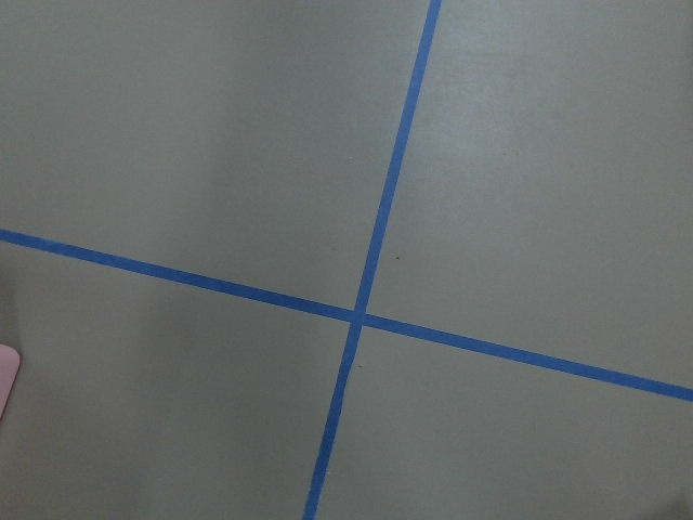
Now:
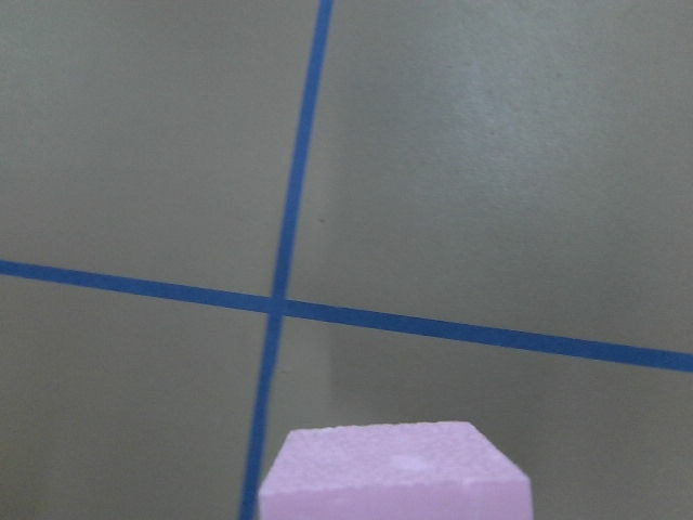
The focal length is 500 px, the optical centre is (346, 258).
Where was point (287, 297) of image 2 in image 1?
[366, 311]
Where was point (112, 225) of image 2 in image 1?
[225, 239]
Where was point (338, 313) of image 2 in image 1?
[404, 328]
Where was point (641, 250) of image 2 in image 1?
[614, 306]
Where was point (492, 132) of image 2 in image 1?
[525, 208]
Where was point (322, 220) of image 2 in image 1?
[396, 257]
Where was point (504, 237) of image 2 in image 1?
[525, 286]
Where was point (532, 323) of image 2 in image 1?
[538, 348]
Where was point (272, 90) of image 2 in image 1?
[364, 148]
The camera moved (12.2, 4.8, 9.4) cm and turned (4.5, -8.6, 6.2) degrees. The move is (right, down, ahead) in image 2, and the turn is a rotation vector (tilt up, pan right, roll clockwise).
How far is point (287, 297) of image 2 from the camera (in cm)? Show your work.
Same point in image 1: (366, 311)
Lens distortion: small
Without the rotation = (366, 311) rotated by (-4.5, 8.6, -6.2) degrees = (451, 346)
Shift in x = 451 − 287 = 164 px
Pixels from centre = 451 − 346 = 105 px
Depth = (focal length × move right − pixels from centre × move ahead) / shift = (500 × 12.2 − 105 × 9.4) / 164 = (6100 − 987) / 164 = 5113 / 164 = 31.2 cm
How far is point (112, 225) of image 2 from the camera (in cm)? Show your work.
Same point in image 1: (225, 239)
Lens distortion: small
Without the rotation = (225, 239) rotated by (-4.5, 8.6, -6.2) degrees = (303, 287)
Shift in x = 303 − 112 = 191 px
Pixels from centre = 303 − 346 = -43 px
Depth = (focal length × move right − pixels from centre × move ahead) / shift = (500 × 12.2 − (-43) × 9.4) / 191 = (6100 − (-404.2)) / 191 = 6504.2 / 191 = 34.1 cm
